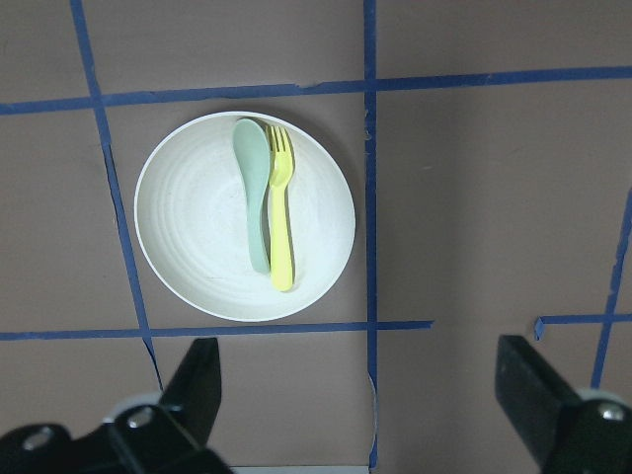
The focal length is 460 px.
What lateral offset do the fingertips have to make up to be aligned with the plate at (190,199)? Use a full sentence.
In the left-right direction, the plate is displaced from the claw by 5.7 inches left.
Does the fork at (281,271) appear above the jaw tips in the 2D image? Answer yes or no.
Yes.
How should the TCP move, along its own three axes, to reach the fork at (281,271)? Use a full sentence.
The gripper should go 2.3 inches left, 2.1 inches down and 10.8 inches forward.
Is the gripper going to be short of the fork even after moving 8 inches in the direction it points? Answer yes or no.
Yes.
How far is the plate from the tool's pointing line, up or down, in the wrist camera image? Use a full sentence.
Relative to where the jaws point in the wrist view, the plate is 0.6 inches up.
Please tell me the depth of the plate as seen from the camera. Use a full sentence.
By my estimate, the plate is 17.1 inches from the camera.
